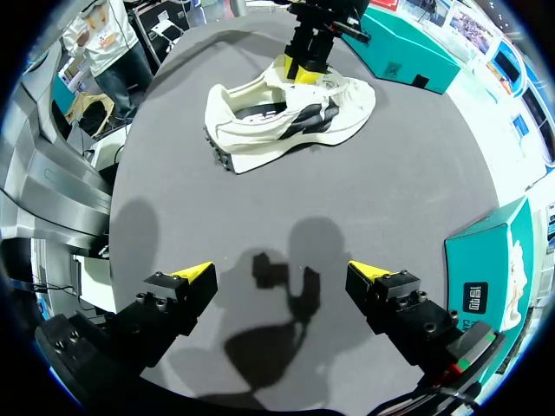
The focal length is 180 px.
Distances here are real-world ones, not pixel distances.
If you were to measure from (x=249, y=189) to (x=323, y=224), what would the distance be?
0.114 metres

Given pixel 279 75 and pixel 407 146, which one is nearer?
pixel 279 75

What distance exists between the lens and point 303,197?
0.253 metres

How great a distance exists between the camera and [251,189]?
0.258 metres

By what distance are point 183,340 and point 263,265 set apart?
183 mm

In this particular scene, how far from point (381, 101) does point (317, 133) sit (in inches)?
8.25

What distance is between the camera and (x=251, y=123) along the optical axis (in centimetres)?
19.5

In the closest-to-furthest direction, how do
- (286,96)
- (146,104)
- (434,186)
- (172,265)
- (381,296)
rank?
(381,296) < (286,96) < (172,265) < (434,186) < (146,104)

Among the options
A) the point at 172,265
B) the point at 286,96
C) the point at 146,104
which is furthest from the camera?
the point at 146,104

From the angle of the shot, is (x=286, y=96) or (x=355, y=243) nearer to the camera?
(x=286, y=96)

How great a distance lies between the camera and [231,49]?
1.279ft

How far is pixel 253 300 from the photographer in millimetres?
212

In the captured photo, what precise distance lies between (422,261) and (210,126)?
36.0 centimetres

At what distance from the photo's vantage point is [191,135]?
29.1 centimetres

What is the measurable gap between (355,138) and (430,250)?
0.233 m

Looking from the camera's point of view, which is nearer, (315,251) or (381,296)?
(381,296)

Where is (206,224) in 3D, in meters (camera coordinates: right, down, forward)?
(-0.105, 0.036, 0.243)

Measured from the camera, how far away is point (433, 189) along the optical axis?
0.829 ft

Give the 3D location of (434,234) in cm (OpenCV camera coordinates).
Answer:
(25.9, 6.0, 22.8)

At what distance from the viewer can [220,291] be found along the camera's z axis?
21.5 centimetres

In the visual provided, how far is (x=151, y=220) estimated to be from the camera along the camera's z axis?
0.244 metres

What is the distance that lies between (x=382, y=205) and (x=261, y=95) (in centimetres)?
24.2

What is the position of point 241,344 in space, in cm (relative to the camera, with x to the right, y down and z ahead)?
(-5.5, 20.0, 19.0)
